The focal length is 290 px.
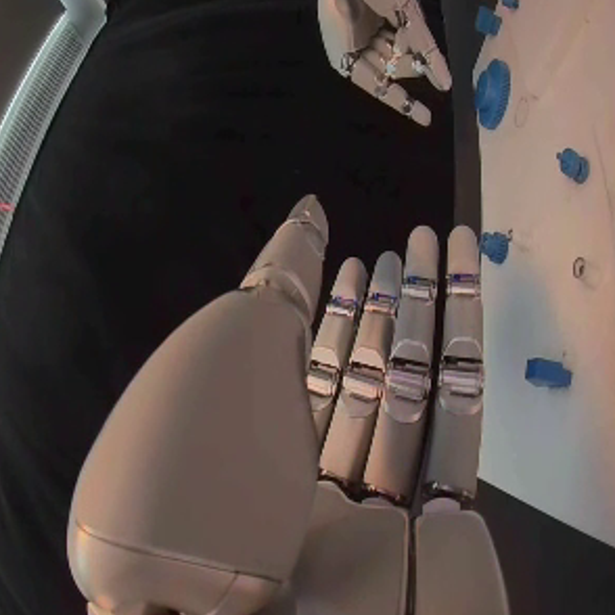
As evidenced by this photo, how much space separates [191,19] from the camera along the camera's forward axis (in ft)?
2.45

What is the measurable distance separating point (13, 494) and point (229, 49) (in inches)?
51.18

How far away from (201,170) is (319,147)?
286 mm

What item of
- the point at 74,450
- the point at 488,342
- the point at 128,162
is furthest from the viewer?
the point at 128,162

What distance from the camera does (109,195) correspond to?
0.65 m

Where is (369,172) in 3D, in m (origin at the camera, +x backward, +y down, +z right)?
(-0.625, -0.241, 0.144)

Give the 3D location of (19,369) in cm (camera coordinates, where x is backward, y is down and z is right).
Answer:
(-57.3, 14.9, -85.2)

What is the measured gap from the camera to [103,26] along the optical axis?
0.79m

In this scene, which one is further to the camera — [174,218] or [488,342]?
[174,218]

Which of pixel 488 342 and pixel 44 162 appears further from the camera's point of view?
pixel 44 162

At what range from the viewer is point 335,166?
0.63 m

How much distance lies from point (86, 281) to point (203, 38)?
2.295 feet

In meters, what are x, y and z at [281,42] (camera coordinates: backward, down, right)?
(-0.707, -0.616, -0.052)

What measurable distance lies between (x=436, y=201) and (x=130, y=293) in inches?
28.58

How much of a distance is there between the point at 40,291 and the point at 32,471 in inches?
17.18

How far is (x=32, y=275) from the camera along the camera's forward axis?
62.1 centimetres

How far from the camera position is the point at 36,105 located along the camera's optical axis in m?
0.67

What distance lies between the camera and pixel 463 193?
32.3 cm

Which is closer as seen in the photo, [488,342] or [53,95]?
[488,342]

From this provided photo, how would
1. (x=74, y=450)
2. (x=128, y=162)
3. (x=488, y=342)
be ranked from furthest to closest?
(x=128, y=162), (x=74, y=450), (x=488, y=342)

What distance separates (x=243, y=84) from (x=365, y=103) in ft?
1.06

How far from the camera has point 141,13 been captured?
782 mm

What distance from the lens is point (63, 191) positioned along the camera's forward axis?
662 millimetres
